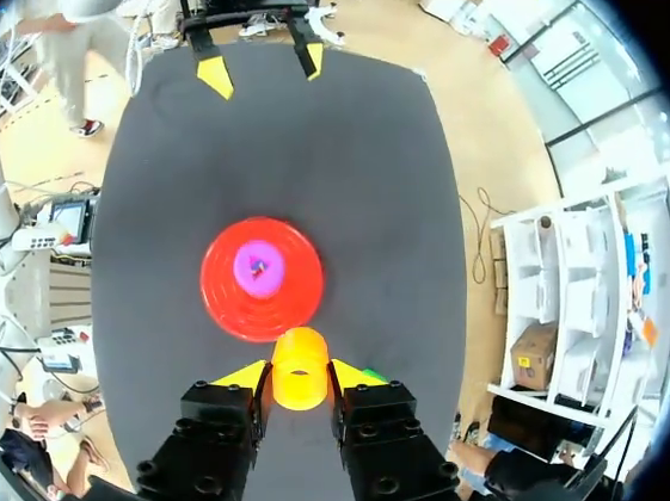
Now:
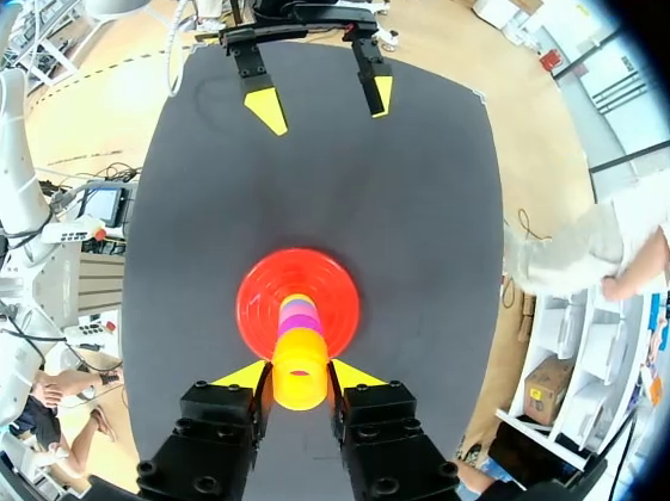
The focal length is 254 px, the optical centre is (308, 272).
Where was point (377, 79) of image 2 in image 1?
[309, 46]
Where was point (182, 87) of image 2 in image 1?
[141, 88]
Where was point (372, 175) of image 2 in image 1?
[322, 149]
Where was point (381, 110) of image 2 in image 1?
[314, 71]
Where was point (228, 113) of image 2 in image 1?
[185, 106]
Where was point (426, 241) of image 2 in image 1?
[383, 204]
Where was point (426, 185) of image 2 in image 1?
[376, 154]
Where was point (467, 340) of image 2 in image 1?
[441, 298]
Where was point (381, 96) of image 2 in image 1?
[313, 59]
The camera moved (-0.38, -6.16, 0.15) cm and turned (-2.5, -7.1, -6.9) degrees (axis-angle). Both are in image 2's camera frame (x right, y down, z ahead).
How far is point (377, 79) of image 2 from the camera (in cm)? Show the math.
In image 1: (309, 46)
Lens distortion: too large to triangulate
Estimated depth ≈ 15.7 cm
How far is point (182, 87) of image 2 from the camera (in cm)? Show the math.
In image 1: (141, 88)
Lens distortion: too large to triangulate
Estimated depth ≈ 34.6 cm
